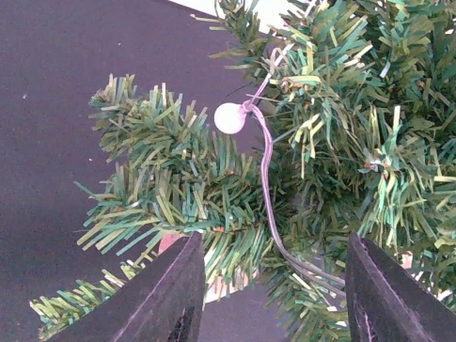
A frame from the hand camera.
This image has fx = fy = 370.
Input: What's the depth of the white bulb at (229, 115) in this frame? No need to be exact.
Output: 0.18 m
